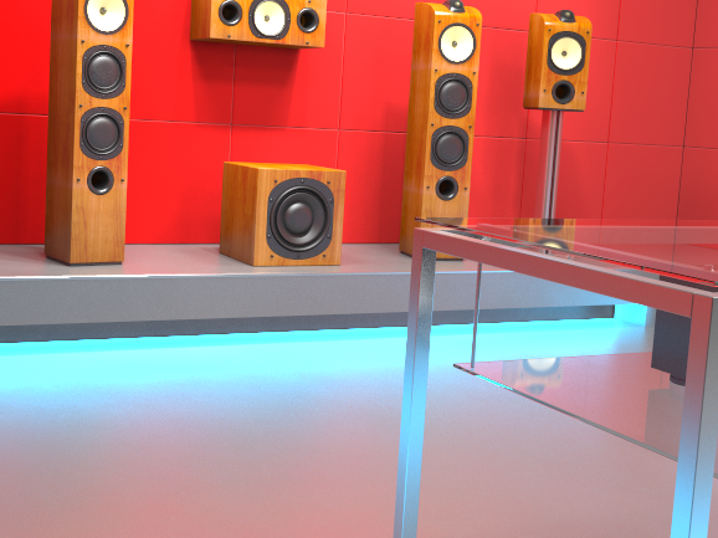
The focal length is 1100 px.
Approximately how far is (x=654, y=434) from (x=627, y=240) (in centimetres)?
25

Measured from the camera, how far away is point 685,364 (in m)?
1.52

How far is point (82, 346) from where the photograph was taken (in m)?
3.67

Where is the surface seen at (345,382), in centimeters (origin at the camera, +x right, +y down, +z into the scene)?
(-4, 35, 342)

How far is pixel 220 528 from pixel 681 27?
4274mm

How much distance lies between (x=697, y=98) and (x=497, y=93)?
1186 millimetres

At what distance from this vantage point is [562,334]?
14.5 ft

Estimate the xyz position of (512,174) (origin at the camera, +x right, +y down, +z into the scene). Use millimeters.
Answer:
(726, -448, 5243)

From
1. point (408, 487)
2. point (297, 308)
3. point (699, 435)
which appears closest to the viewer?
point (699, 435)

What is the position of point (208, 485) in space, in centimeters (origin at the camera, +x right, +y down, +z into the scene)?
(-33, 47, 242)

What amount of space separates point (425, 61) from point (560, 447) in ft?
6.64

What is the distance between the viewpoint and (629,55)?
5.46 metres

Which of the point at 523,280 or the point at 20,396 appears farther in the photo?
the point at 523,280

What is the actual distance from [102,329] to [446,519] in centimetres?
185

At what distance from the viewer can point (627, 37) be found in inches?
214

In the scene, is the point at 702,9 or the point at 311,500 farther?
the point at 702,9

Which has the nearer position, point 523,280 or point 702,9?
point 523,280

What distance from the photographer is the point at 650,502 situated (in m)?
2.51

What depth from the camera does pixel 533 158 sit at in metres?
5.29

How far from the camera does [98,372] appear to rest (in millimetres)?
3340

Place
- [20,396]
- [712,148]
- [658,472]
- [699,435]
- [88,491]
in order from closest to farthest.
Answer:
[699,435] < [88,491] < [658,472] < [20,396] < [712,148]

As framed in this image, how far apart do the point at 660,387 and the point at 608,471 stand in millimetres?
1240

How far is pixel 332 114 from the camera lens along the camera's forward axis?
4.75m
